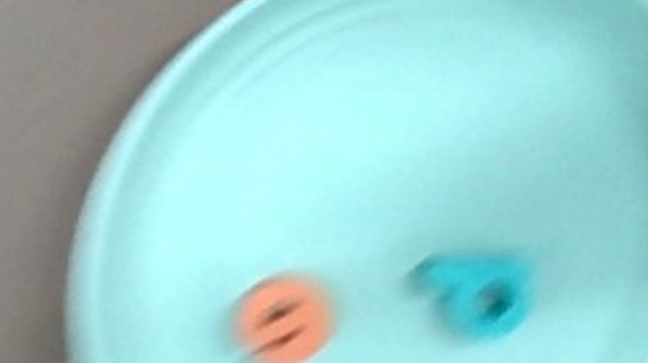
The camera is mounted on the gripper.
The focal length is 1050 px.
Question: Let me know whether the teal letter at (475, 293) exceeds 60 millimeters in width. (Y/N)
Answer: N.

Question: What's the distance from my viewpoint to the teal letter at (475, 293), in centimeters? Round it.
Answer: ~31 centimeters.

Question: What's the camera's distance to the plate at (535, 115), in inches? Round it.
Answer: ~12 inches.

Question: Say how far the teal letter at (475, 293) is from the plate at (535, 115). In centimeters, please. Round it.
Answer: ~5 centimeters.

